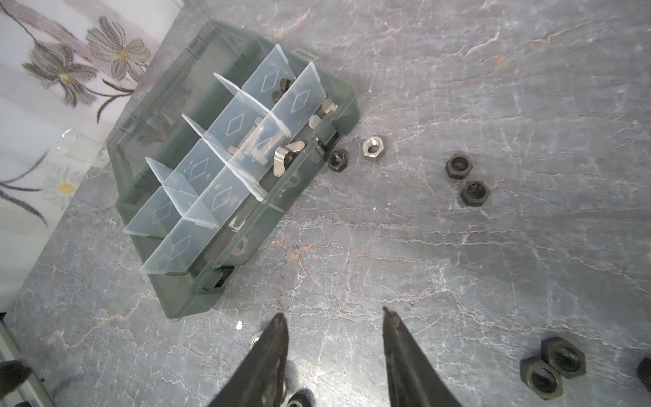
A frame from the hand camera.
**With one ping from a sonar on the camera, would it pick up the echo off the black nut at pixel x=564, y=356 after the one off the silver nut at pixel x=374, y=150? Return JSON.**
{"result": "no"}

**In the camera's image, would moving the black nut at pixel x=564, y=356 straight to the left head it toward the silver nut at pixel x=374, y=150? Return JSON.**
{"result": "yes"}

**Which direction, right or left as seen in the image, should the black nut at pixel x=564, y=356 be nudged to get it farther from the silver nut at pixel x=374, y=150? Return JSON.**
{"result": "right"}

**Would an on-camera flash light the black nut at pixel x=564, y=356 less strongly than the silver nut at pixel x=374, y=150? Return JSON.**
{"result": "no"}

